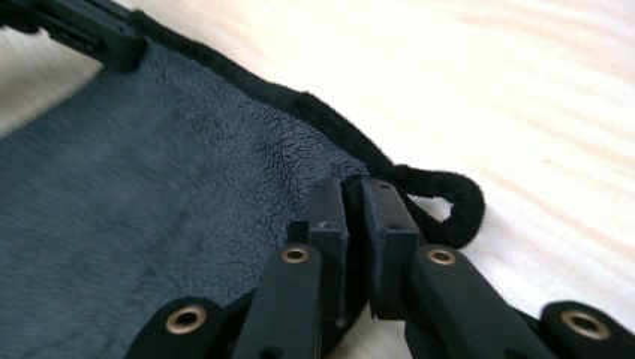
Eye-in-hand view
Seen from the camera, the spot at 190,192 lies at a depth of 12.5 cm.
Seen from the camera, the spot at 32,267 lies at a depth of 11.2 cm.
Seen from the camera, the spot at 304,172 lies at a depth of 11.7 cm.
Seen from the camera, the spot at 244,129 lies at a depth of 15.0 cm.
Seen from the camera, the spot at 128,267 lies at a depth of 10.4 cm.
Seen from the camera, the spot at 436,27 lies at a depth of 18.4 cm.
